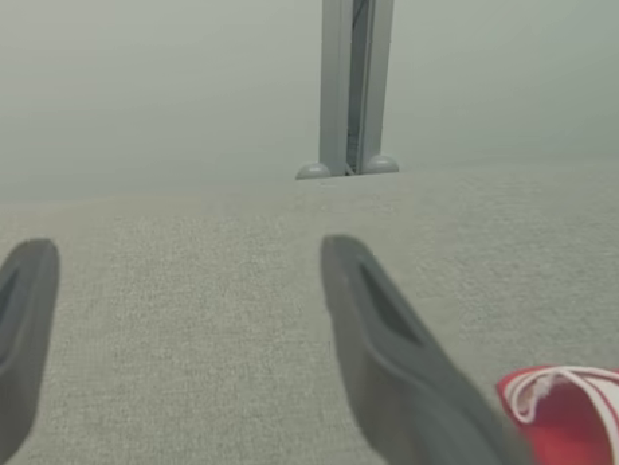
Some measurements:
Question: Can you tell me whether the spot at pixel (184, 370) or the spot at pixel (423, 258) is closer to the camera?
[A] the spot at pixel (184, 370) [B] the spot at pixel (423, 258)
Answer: [A]

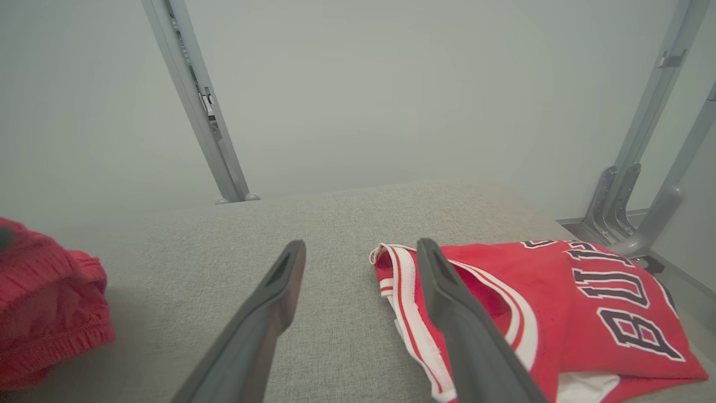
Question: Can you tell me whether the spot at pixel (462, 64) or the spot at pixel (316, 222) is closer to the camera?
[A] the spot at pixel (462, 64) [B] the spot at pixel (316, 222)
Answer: [B]

